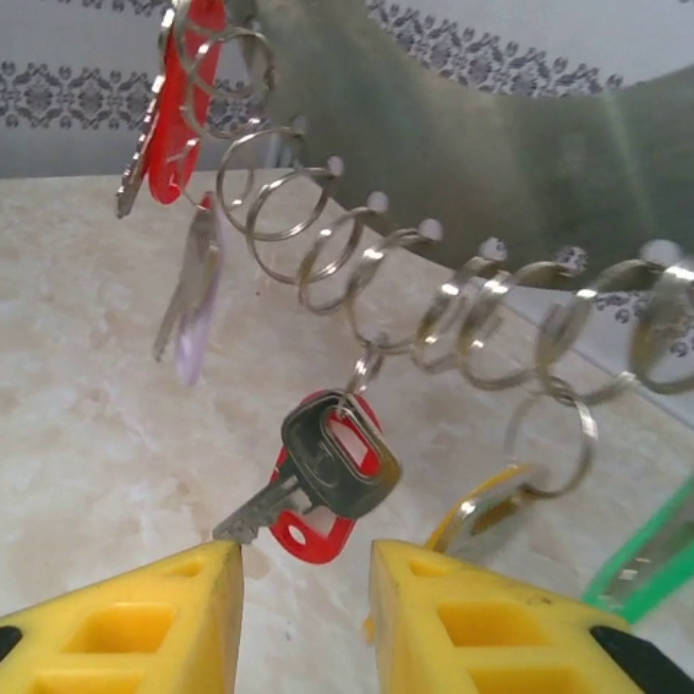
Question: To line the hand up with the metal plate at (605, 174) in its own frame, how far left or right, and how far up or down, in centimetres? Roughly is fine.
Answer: 4 centimetres to the right, 6 centimetres up

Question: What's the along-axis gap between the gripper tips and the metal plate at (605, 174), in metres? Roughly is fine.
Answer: 0.01 metres

